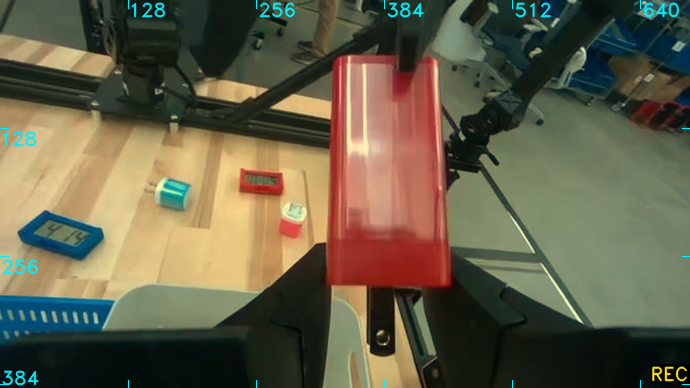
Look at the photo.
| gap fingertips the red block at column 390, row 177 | 4 centimetres. |
